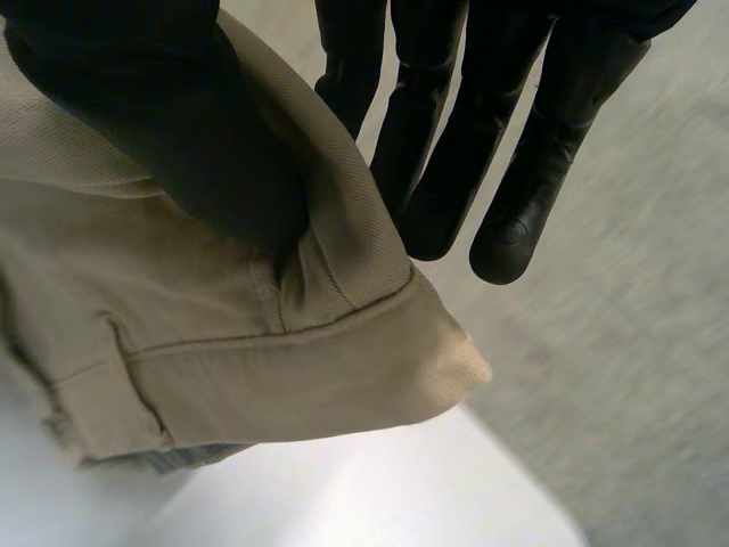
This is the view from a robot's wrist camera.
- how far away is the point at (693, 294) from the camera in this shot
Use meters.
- The point at (693, 294) sits about 0.631 meters away.
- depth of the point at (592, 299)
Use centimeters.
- Maybe 68.4 centimeters.
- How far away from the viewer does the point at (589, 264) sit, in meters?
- That's 0.680 meters.
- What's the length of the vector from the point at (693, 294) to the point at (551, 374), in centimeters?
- Roughly 22.9 centimeters in a straight line.
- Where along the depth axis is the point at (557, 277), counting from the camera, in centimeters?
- It's about 70.1 centimeters away.
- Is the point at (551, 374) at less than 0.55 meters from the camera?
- No
